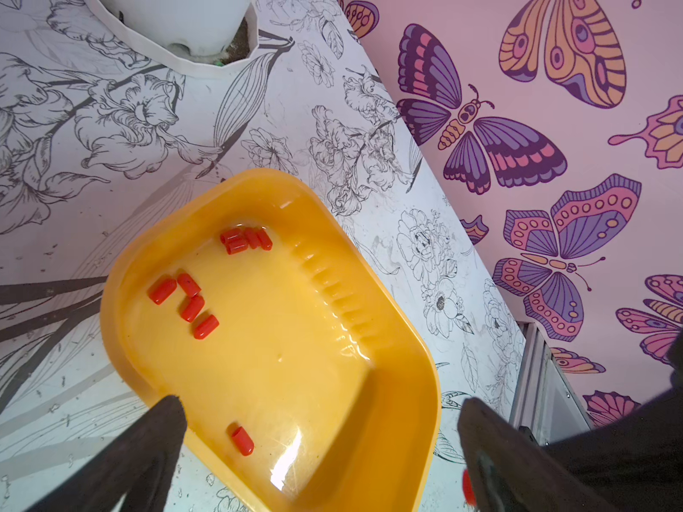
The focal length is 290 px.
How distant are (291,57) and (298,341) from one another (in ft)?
1.07

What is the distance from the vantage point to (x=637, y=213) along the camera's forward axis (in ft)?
1.45

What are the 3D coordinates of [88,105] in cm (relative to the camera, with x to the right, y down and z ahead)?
(-18.8, -10.5, 19.9)

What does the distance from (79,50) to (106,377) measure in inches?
8.97

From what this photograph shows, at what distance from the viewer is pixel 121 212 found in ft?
0.64

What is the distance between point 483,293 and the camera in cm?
50.8

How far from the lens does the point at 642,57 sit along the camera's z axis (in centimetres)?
37.1

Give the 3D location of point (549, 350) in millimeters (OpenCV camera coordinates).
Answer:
(415, 177, 608)

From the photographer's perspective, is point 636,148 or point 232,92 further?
point 636,148

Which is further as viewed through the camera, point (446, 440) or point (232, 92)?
point (446, 440)

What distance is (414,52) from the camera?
1.651ft

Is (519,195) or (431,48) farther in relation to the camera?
(519,195)

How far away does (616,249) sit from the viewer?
18.77 inches

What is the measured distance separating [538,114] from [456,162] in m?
0.13

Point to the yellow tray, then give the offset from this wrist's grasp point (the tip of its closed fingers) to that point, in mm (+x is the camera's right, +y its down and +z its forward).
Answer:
[282,354], offset (-45, 29, 146)

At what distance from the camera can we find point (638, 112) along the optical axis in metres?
0.40

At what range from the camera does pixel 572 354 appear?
59.3cm

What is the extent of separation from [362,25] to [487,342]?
0.56 metres
